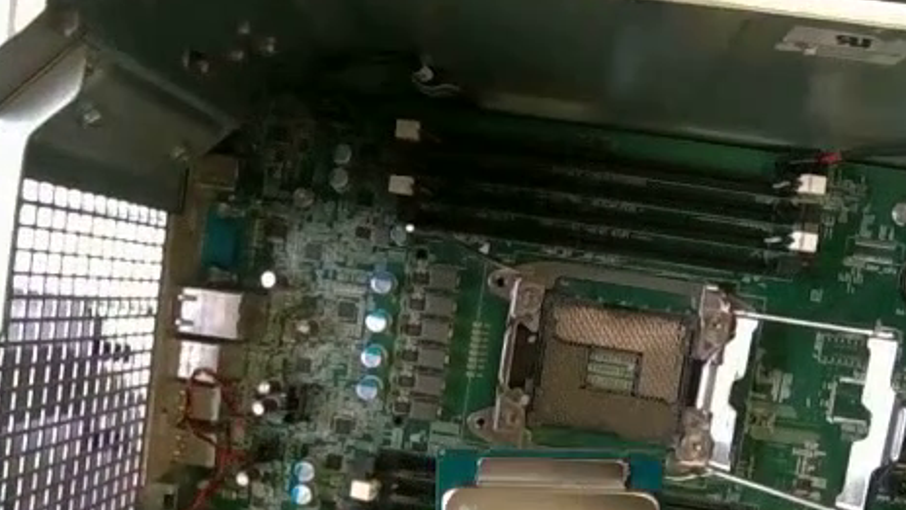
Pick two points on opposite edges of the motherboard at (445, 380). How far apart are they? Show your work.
Physical size ≈ 25.2 cm
Endpoints: (170, 341), (895, 445)
Apparent size = √((895 - 170)² + (445 - 341)²) = 732 px
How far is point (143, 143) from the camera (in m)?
0.220
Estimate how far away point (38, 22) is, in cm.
15.9
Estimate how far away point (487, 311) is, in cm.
30.3
